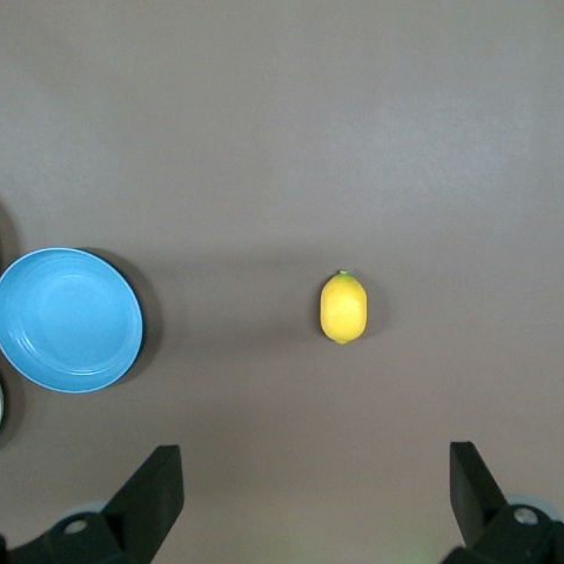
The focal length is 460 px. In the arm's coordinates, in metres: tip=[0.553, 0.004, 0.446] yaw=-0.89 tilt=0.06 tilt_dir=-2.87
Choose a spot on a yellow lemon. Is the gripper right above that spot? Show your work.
Yellow lemon: pixel (342, 296)
Going straight down, the gripper lands at: (343, 272)
Gap right in the image: about 0.000 m
Gap up in the image: about -0.024 m
Image right, in the arm's axes = (cos(yaw), sin(yaw)) = (cos(-0.89), sin(-0.89)) = (0.629, -0.777)
Image up, in the arm's axes = (-sin(yaw), cos(yaw)) = (0.777, 0.629)
Move = gap right * image right + gap up * image up = 0.000 * (0.629, -0.777) + (-0.024) * (0.777, 0.629) = (-0.019, -0.015) m
New position = tip + move = (0.553, 0.004) + (-0.019, -0.015) = (0.534, -0.011) m
Length of the move = sqrt((-0.019)^2 + (-0.015)^2) = 0.024 m
Lined up (within 0.02 m)? 0.024 >= 0.02, so no
